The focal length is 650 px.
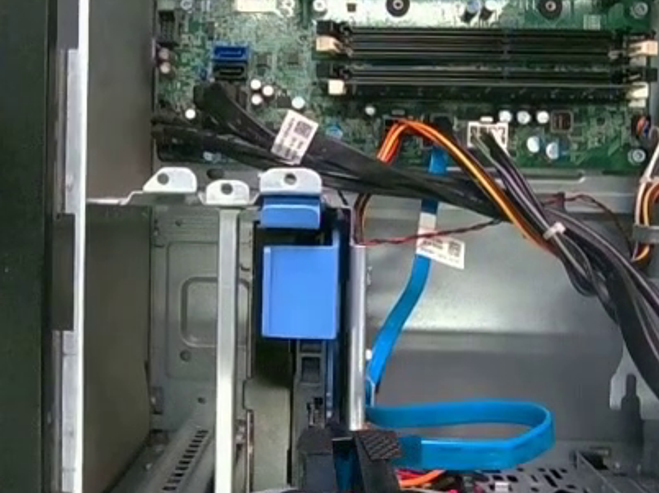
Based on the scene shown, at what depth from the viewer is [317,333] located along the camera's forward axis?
0.187m

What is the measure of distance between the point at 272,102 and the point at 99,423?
169 millimetres

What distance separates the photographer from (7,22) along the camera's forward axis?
0.541ft

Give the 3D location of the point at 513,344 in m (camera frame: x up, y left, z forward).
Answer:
(-0.052, -0.097, 0.350)

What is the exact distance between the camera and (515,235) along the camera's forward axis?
346 millimetres

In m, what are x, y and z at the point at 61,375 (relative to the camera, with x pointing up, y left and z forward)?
(-0.035, 0.074, 0.177)

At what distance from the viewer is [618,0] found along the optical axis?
315 millimetres

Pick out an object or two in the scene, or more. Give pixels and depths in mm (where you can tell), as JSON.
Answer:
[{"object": "blue flat cable", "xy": [474, 454]}, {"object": "disk", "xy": [290, 284], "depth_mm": 186}]

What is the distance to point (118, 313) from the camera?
278 millimetres

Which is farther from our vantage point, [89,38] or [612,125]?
[612,125]

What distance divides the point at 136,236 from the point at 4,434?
149 millimetres

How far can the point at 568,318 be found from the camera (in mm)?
349

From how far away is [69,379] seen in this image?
177 millimetres

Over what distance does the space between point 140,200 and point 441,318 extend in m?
0.202

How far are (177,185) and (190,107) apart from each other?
15.1cm

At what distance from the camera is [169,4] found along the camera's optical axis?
31.7 cm

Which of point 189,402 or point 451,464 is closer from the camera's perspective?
point 451,464
